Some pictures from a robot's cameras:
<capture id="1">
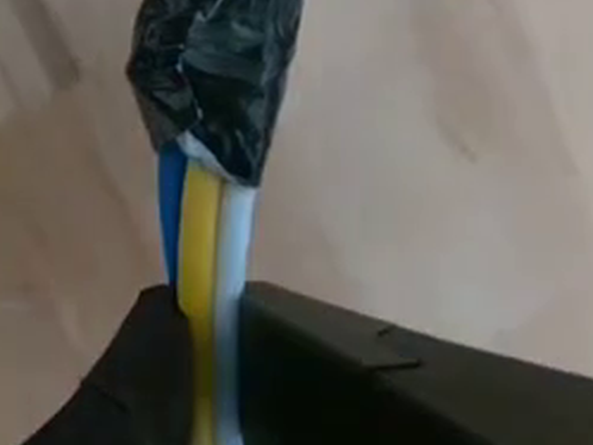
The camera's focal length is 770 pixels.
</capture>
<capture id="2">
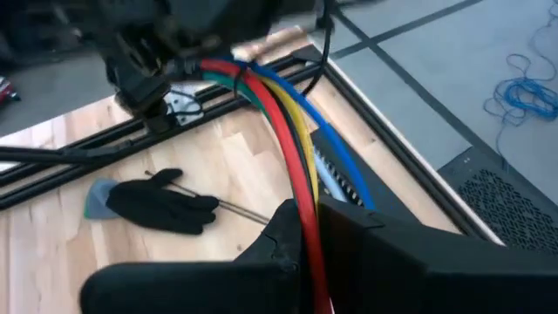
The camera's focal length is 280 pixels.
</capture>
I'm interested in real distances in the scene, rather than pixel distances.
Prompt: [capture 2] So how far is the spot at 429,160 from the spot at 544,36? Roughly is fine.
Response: 1344 millimetres.

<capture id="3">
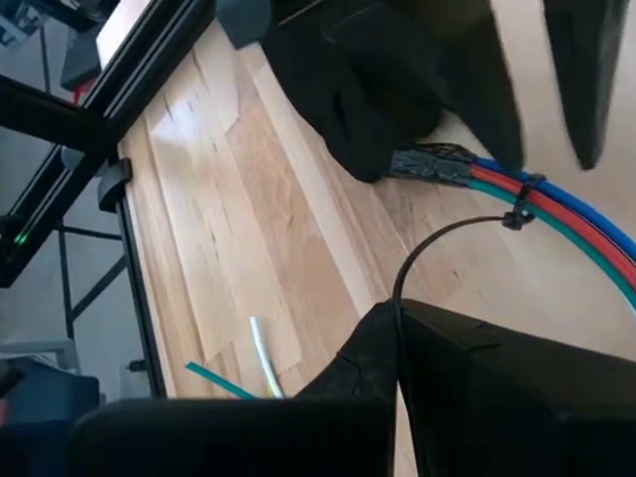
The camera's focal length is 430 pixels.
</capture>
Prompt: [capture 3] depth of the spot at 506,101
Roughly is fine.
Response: 139 millimetres.

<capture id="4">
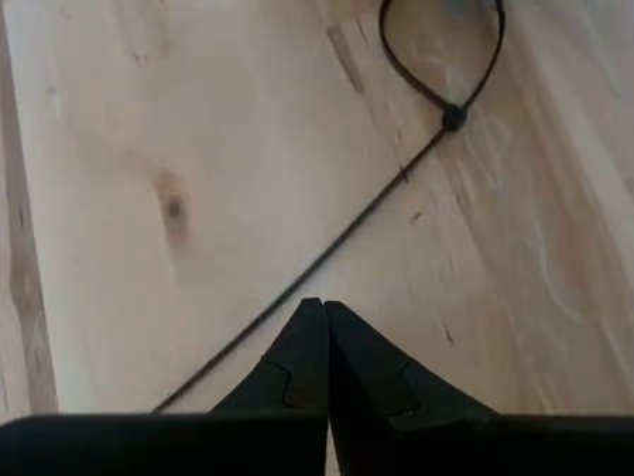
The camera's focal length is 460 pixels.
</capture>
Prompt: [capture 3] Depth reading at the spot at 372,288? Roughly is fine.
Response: 234 millimetres.

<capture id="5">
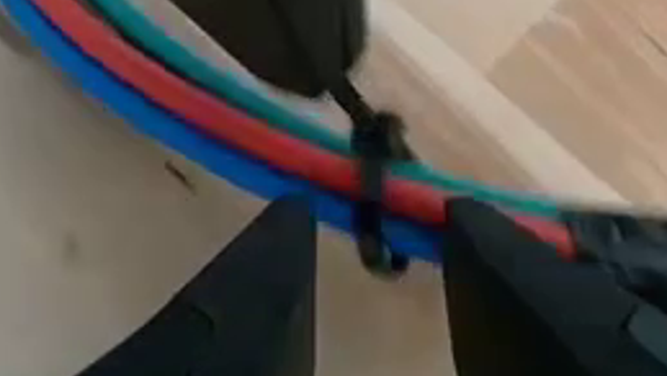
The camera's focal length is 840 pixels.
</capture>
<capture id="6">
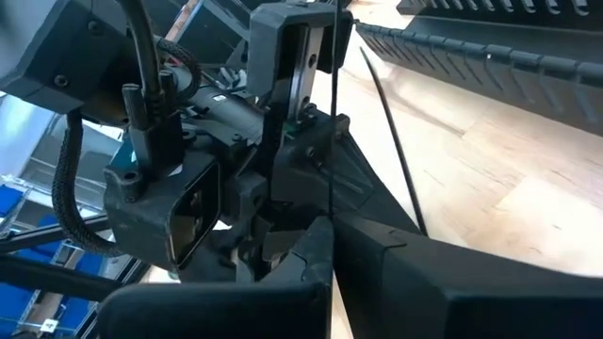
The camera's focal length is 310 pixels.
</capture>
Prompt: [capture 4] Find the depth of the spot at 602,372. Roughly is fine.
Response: 123 millimetres.

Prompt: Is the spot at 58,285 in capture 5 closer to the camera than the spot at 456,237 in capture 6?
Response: Yes.

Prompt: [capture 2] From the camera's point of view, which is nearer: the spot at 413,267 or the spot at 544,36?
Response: The spot at 413,267.

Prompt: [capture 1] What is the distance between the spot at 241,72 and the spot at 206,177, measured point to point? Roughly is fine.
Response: 13 millimetres.

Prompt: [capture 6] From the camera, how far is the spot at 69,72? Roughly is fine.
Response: 140 millimetres.

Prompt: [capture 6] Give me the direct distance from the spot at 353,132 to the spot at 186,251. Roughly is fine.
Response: 176 millimetres.

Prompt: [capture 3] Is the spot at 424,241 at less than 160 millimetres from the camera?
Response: No.

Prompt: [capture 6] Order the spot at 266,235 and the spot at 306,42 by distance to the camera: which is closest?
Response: The spot at 306,42.

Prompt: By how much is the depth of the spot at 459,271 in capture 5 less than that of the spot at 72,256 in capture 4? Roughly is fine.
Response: 48 millimetres.

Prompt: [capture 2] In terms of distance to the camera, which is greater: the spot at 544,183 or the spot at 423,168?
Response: The spot at 544,183.

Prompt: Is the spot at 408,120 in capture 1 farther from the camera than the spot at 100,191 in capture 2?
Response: No.

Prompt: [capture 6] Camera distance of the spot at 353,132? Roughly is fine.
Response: 271 millimetres.

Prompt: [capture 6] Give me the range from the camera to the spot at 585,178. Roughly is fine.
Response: 131 millimetres.

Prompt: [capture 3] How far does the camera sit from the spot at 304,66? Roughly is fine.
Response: 285 millimetres.

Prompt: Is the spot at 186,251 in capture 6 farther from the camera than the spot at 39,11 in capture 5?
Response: Yes.

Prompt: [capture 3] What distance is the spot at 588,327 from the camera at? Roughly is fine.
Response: 164 millimetres.

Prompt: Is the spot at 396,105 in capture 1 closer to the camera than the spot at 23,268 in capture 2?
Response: Yes.

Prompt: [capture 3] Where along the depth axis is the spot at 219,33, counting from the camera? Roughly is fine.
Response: 386 millimetres.

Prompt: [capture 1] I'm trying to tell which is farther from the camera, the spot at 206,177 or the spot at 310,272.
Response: The spot at 310,272.

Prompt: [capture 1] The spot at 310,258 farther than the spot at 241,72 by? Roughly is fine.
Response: 50 millimetres.

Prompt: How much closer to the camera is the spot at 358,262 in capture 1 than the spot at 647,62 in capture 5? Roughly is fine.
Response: 27 millimetres.

